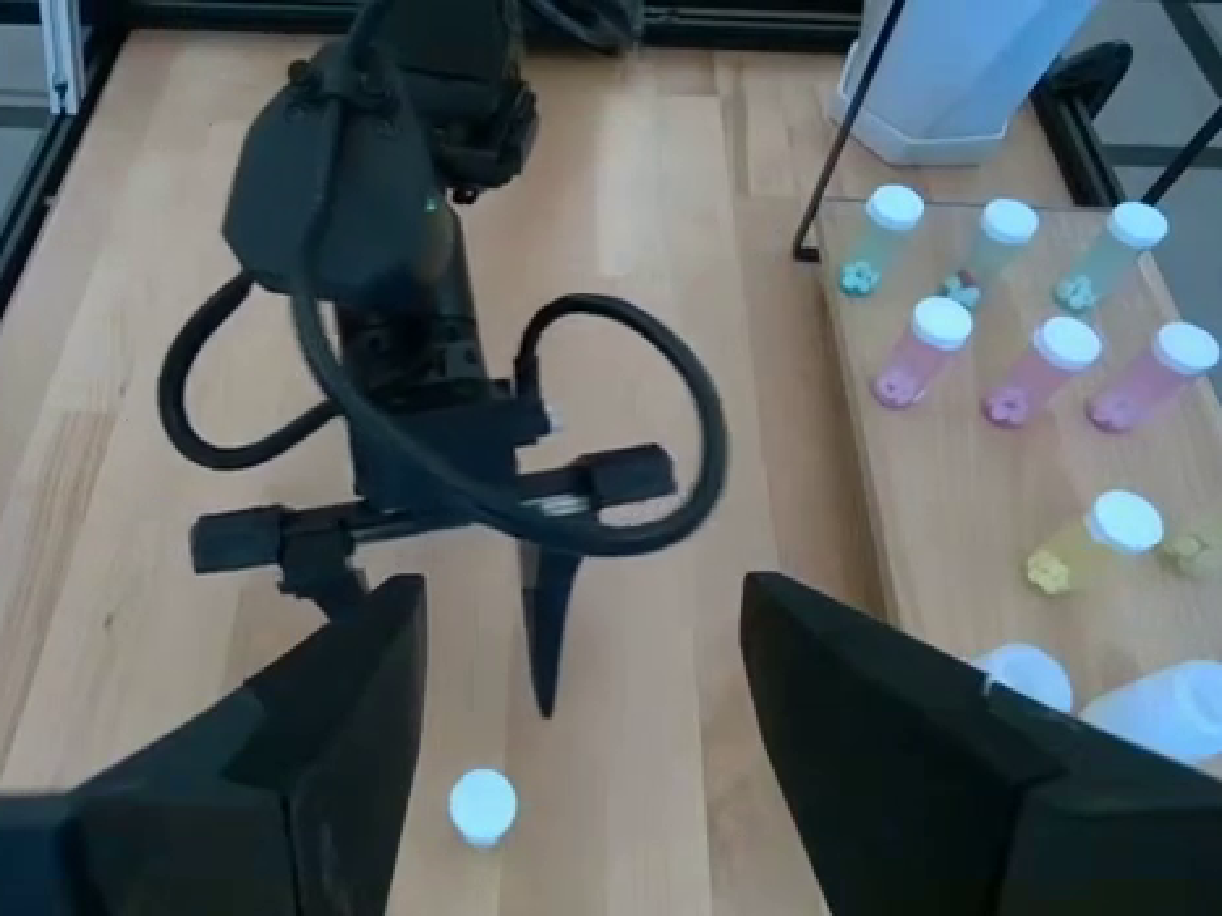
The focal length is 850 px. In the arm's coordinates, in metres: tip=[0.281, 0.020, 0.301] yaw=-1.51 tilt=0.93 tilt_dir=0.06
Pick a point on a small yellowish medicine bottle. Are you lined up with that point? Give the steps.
Small yellowish medicine bottle: pixel (1113, 535)
Where the gripper would land if lowered straight down: (527, 881)
Error right in the image ~ 0.238 m
Error up in the image ~ 0.115 m
Image right, in the arm's axes = (cos(yaw), sin(yaw)) = (cos(-1.51), sin(-1.51)) = (0.061, -0.998)
Image up, in the arm's axes = (-sin(yaw), cos(yaw)) = (0.998, 0.061)
Move = error right * image right + error up * image up = 0.238 * (0.061, -0.998) + 0.115 * (0.998, 0.061) = (0.129, -0.231) m
Target = tip + move = (0.281, 0.020) + (0.129, -0.231) = (0.410, -0.211) m
Distance to move = sqrt(0.129**2 + (-0.231)**2) = 0.265 m
Lined up (within 0.02 m)? 0.265 >= 0.02, so no
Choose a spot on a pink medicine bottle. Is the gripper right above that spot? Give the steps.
Pink medicine bottle: pixel (1181, 354)
Where the gripper would land if lowered straight down: (527, 881)
Error right in the image ~ 0.306 m
Error up in the image ~ 0.209 m
Image right, in the arm's axes = (cos(yaw), sin(yaw)) = (cos(-1.51), sin(-1.51)) = (0.061, -0.998)
Image up, in the arm's axes = (-sin(yaw), cos(yaw)) = (0.998, 0.061)
Move = error right * image right + error up * image up = 0.306 * (0.061, -0.998) + 0.209 * (0.998, 0.061) = (0.227, -0.293) m
Target = tip + move = (0.281, 0.020) + (0.227, -0.293) = (0.508, -0.273) m
Distance to move = sqrt(0.227**2 + (-0.293)**2) = 0.371 m
Lined up (within 0.02 m)? 0.371 >= 0.02, so no
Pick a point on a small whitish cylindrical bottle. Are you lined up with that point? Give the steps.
Small whitish cylindrical bottle: pixel (898, 205)
Where the gripper would land if lowered straight down: (527, 881)
Error right in the image ~ 0.196 m
Error up in the image ~ 0.307 m
Image right, in the arm's axes = (cos(yaw), sin(yaw)) = (cos(-1.51), sin(-1.51)) = (0.061, -0.998)
Image up, in the arm's axes = (-sin(yaw), cos(yaw)) = (0.998, 0.061)
Move = error right * image right + error up * image up = 0.196 * (0.061, -0.998) + 0.307 * (0.998, 0.061) = (0.318, -0.177) m
Target = tip + move = (0.281, 0.020) + (0.318, -0.177) = (0.599, -0.157) m
Distance to move = sqrt(0.318**2 + (-0.177)**2) = 0.364 m
Lined up (within 0.02 m)? 0.364 >= 0.02, so no
